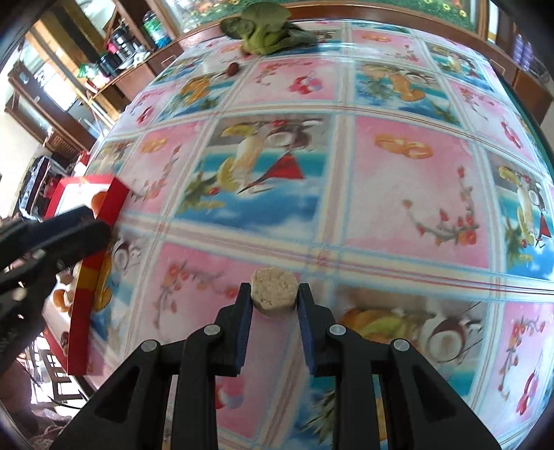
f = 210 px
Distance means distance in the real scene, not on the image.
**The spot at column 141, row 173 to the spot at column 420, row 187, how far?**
295 millimetres

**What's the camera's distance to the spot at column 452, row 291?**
101 millimetres

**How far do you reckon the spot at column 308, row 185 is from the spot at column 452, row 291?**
130 millimetres

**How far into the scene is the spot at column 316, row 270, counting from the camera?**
132 millimetres

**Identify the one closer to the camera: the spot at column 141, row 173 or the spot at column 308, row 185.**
the spot at column 308, row 185

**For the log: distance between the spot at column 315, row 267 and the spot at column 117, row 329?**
195 millimetres

